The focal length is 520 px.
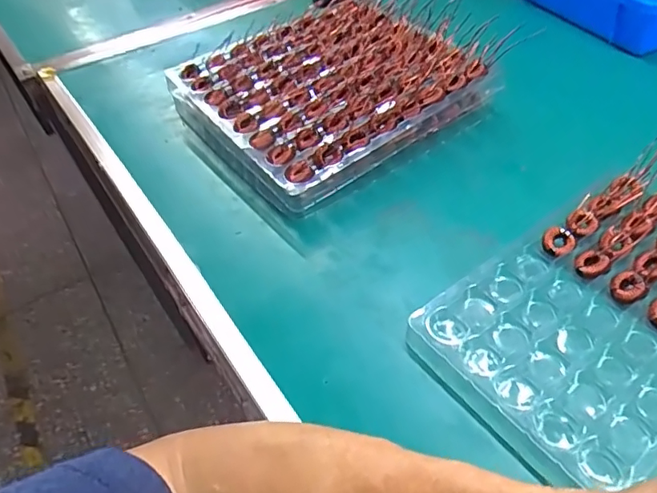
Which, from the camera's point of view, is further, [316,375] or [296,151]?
[296,151]

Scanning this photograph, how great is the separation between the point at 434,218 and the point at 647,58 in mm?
438

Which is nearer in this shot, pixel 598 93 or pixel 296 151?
pixel 296 151

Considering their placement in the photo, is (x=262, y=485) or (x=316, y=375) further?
(x=316, y=375)

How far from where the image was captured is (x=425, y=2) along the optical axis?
642 mm

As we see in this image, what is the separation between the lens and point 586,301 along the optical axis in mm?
402

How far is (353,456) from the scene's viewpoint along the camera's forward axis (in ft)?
0.940

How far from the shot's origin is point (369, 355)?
0.400m

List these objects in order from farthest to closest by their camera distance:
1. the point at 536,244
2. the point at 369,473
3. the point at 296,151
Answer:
1. the point at 296,151
2. the point at 536,244
3. the point at 369,473

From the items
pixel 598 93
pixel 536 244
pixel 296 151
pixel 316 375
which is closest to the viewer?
pixel 316 375

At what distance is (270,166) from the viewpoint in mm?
510

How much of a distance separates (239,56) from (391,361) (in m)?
0.421

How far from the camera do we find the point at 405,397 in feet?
1.240

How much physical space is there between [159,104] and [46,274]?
3.359ft

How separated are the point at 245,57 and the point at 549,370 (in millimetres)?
482

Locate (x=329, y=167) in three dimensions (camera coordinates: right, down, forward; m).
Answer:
(0.002, -0.074, 0.496)

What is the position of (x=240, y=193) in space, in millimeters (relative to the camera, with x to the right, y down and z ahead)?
(-87, -54, 546)

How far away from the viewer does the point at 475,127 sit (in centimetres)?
58.7

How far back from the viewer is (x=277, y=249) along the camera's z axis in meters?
0.493

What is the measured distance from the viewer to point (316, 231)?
1.686ft

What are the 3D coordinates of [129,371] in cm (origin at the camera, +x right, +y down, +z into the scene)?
(-44.8, 28.4, 125.3)

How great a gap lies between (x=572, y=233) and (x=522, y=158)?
13.7 cm

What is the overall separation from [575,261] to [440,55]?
0.943 feet
